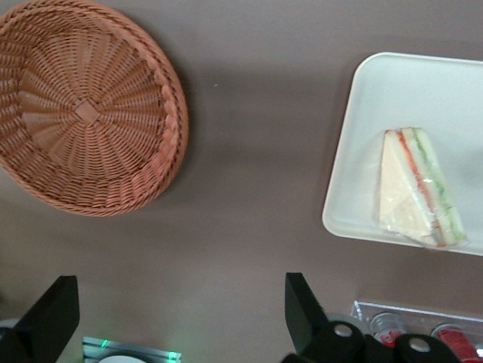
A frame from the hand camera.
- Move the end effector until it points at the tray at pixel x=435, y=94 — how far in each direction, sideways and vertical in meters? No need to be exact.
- 0.30m to the right / 0.07m up
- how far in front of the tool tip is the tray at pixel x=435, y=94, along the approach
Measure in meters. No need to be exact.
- Roughly 0.29m
